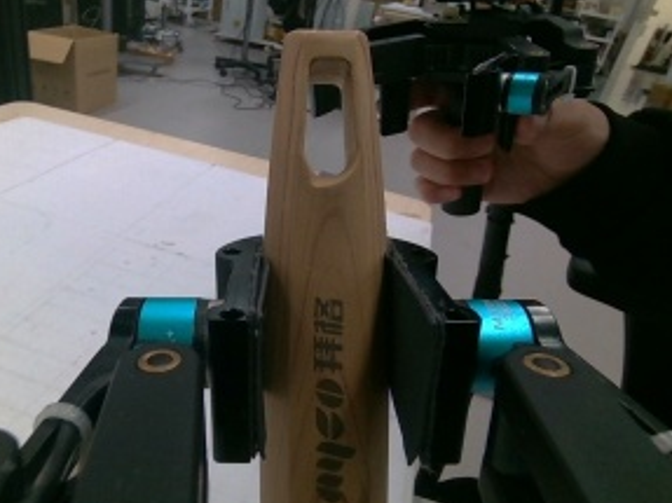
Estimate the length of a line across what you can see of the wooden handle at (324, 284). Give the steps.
Real size ≈ 1.8 cm
Endpoints: (269, 283), (379, 285)
Size in the image = √((379 - 269)² + (285 - 283)²) = 110 px
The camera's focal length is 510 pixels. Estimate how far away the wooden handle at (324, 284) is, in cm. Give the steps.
Depth = focal length · real size / size in the image = 510 · 1.8 / 110 = 8.3 cm
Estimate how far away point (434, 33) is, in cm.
24.9
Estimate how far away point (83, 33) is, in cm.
253.8
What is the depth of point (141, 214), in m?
0.45
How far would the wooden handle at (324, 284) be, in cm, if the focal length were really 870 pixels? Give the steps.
Depth = focal length · real size / size in the image = 870 · 1.8 / 110 = 14.2 cm
